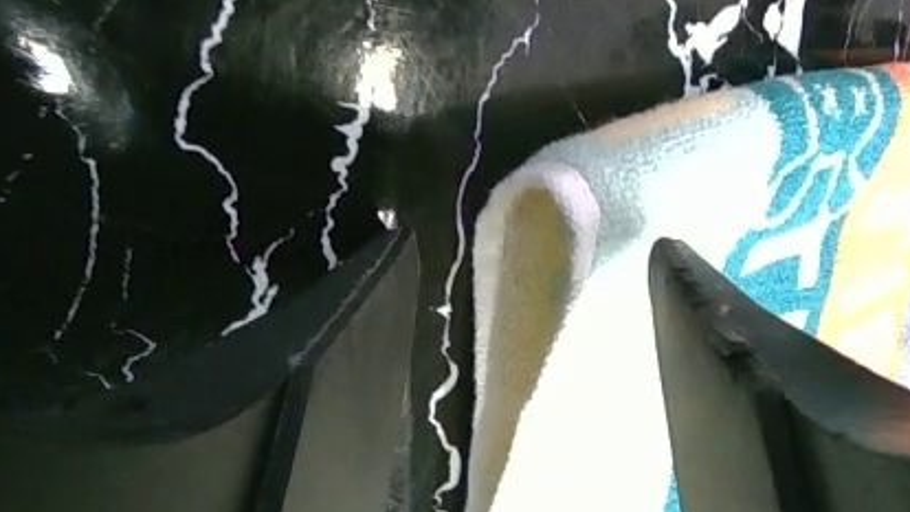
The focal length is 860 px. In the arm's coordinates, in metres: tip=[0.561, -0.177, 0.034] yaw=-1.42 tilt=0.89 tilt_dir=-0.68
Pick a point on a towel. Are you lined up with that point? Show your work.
Towel: at (862, 201)
Spot straight below the gripper: (527, 253)
Gap right in the picture ≈ 0.132 m
Gap up in the picture ≈ -0.025 m, ignoring height (the point only appears above the landing spot because of the viewpoint)
Picture right, in the arm's axes = (cos(yaw), sin(yaw)) = (cos(-1.42), sin(-1.42)) = (0.150, -0.989)
Picture up, in the arm's axes = (-sin(yaw), cos(yaw)) = (0.989, 0.150)
Move = gap right × picture right + gap up × picture up = 0.132 × (0.150, -0.989) + (-0.025) × (0.989, 0.150) = (-0.005, -0.134) m
Target = tip + move = (0.561, -0.177) + (-0.005, -0.134) = (0.556, -0.311) m
Length of the move = √((-0.005)² + (-0.134)²) = 0.134 m
Lined up (within 0.02 m)? 0.134 ≥ 0.02, so no
